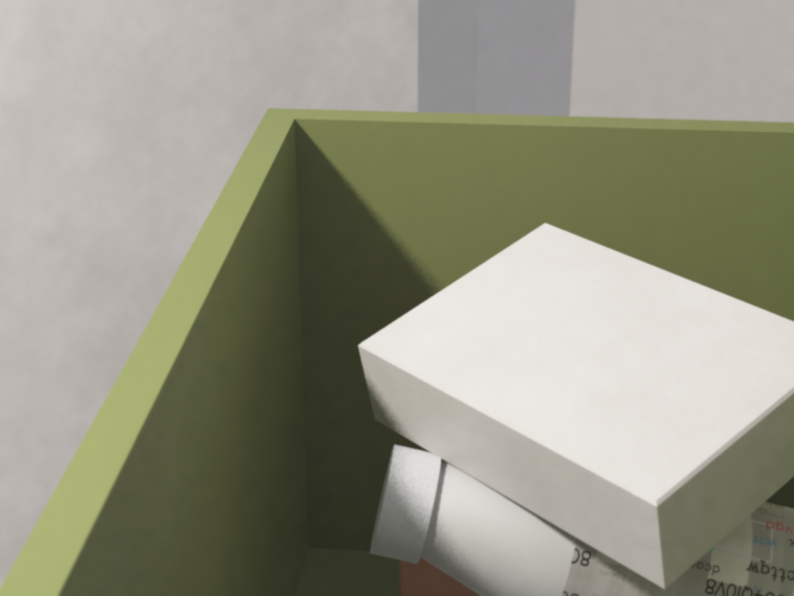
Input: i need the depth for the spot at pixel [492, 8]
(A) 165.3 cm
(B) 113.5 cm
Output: (A) 165.3 cm
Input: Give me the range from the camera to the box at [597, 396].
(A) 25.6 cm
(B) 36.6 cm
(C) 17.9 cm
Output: (B) 36.6 cm
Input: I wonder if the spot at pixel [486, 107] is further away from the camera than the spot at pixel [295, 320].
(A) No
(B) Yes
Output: (B) Yes
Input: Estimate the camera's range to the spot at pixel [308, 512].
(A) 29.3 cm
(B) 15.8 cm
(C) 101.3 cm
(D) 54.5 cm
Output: (D) 54.5 cm
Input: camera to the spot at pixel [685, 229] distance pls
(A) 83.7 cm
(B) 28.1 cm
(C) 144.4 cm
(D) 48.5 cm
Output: (D) 48.5 cm
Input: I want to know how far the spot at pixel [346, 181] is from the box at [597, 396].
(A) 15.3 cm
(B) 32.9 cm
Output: (A) 15.3 cm
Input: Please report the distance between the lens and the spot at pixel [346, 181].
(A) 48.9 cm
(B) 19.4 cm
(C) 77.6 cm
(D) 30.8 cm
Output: (A) 48.9 cm
